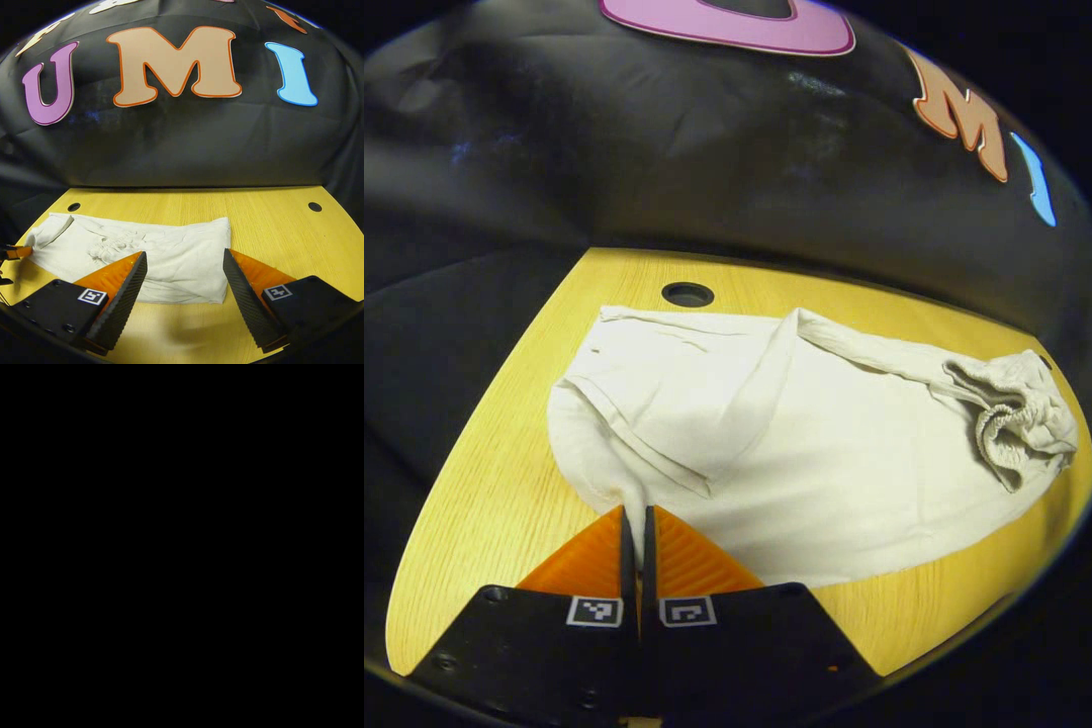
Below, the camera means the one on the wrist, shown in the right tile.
> Is the point at (769, 596) further away from the camera than the point at (623, 551)? (Y/N)
N
> What's the z-distance of the point at (682, 593) from the camera? Use m. Roughly is fine.
0.07 m
> hey which is further back, the point at (759, 591) or the point at (675, 555)
the point at (675, 555)
